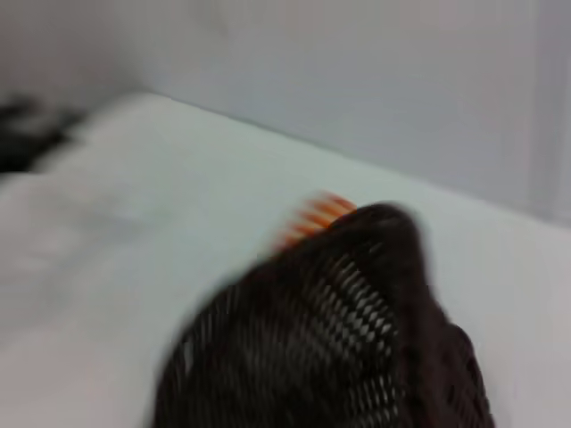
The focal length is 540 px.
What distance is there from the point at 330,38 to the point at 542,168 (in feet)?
0.77

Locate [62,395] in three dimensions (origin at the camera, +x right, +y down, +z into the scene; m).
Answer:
(-0.196, 0.155, 0.467)

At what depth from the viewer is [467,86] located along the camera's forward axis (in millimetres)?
478

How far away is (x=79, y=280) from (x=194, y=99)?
306 millimetres

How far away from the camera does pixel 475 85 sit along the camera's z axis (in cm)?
47.1

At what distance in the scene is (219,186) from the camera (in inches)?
25.52

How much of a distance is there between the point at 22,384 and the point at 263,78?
40.3cm

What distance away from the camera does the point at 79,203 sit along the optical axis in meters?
0.67

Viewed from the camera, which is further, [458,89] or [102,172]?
[102,172]

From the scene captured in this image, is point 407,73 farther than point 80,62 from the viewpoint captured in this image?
No

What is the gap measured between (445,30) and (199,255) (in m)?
0.32

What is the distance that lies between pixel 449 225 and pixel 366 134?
0.13 metres

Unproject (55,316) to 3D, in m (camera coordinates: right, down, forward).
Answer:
(-0.232, 0.099, 0.537)

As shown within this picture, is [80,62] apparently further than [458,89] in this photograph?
Yes

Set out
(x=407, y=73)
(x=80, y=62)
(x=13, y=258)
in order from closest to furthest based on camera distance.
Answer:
1. (x=407, y=73)
2. (x=13, y=258)
3. (x=80, y=62)

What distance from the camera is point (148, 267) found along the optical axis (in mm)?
568

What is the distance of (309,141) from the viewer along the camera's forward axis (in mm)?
660

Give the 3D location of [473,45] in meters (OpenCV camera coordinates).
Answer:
(0.149, -0.140, 0.448)

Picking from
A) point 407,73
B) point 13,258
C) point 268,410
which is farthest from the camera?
point 13,258

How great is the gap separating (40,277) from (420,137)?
1.394 ft

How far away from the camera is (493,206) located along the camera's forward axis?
21.54 inches

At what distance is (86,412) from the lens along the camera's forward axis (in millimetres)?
452

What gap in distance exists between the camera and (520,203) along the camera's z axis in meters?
0.52
